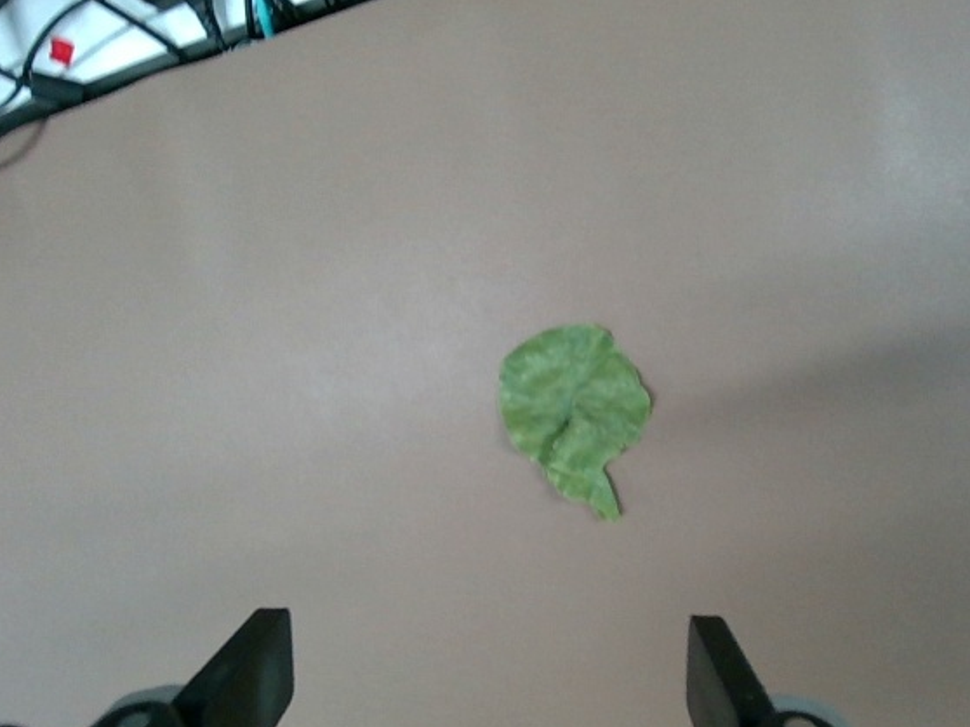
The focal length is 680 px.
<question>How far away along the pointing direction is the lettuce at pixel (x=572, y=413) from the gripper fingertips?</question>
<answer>~34.0 centimeters</answer>
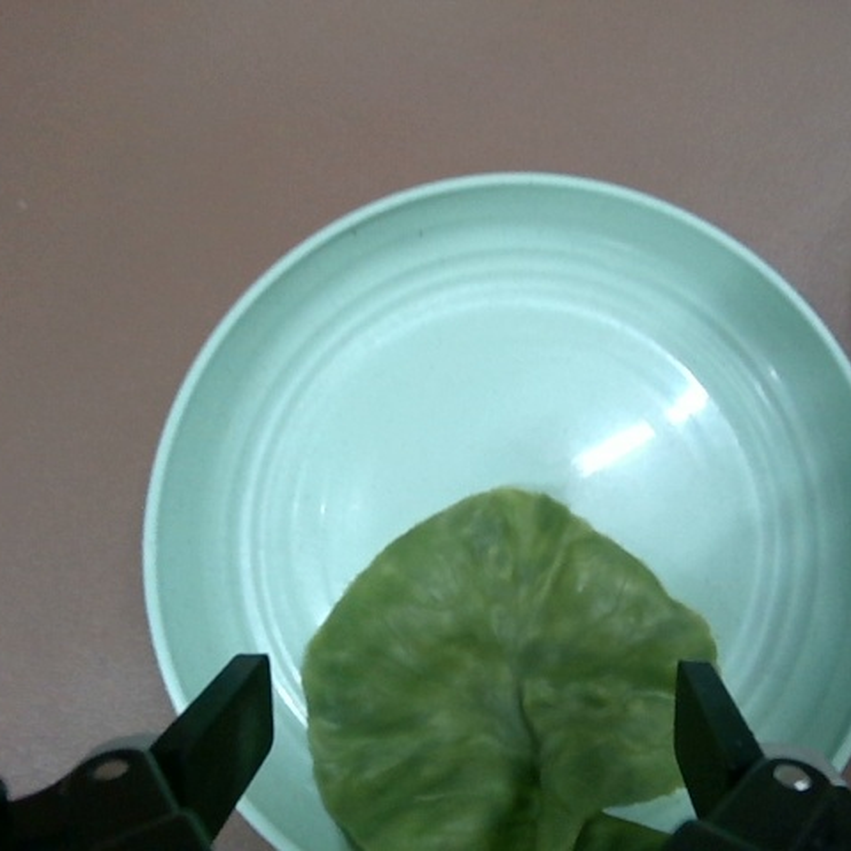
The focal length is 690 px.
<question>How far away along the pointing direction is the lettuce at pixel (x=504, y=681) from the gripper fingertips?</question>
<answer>~2.2 centimeters</answer>
